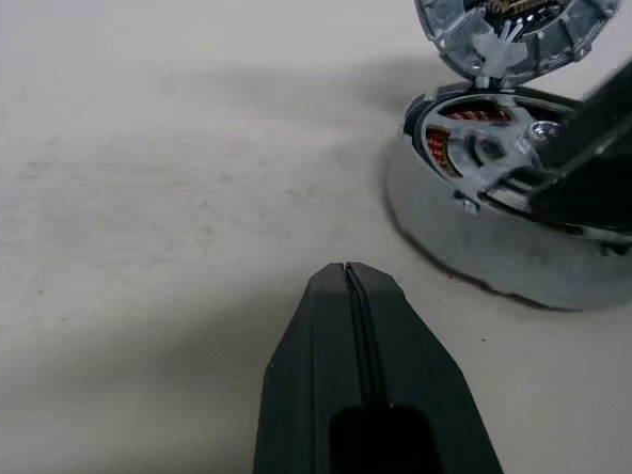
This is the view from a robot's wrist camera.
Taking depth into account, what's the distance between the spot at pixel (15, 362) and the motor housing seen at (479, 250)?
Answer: 12.1 centimeters.
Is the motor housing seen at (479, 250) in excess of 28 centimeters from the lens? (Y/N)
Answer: N.
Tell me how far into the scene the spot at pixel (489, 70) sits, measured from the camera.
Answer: 15.9 centimeters.
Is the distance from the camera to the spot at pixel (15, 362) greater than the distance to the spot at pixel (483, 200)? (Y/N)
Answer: N.
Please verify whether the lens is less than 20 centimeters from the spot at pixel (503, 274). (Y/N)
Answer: Y.
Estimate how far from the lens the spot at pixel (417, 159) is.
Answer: 13.4 centimeters.
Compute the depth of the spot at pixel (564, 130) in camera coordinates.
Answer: 10.4 centimeters.
